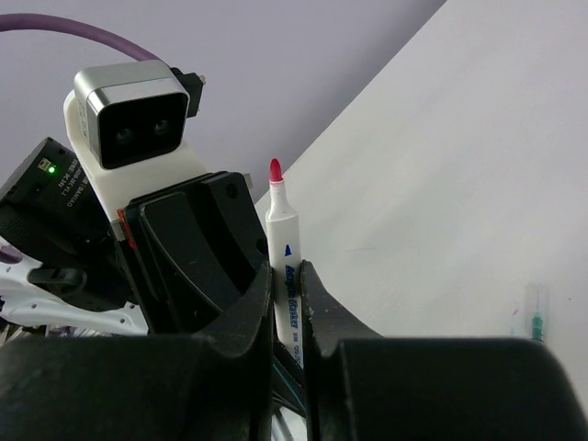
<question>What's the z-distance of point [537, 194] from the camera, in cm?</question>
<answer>About 38.0 centimeters from the camera.</answer>
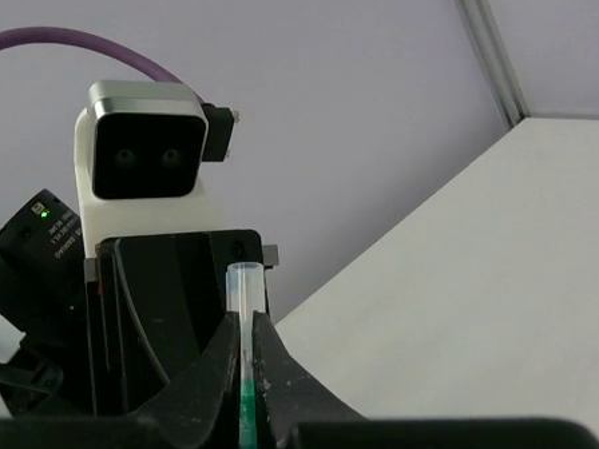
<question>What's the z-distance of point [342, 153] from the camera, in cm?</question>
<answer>About 80.4 centimeters from the camera.</answer>
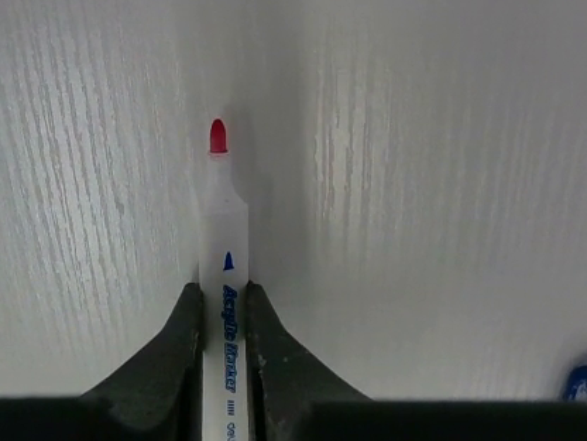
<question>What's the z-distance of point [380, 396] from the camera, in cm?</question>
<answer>About 16.9 centimeters from the camera.</answer>
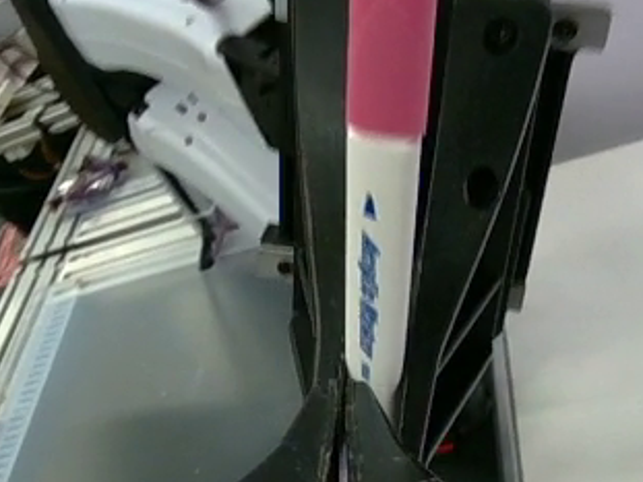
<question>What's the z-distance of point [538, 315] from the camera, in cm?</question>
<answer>About 62.5 centimeters from the camera.</answer>
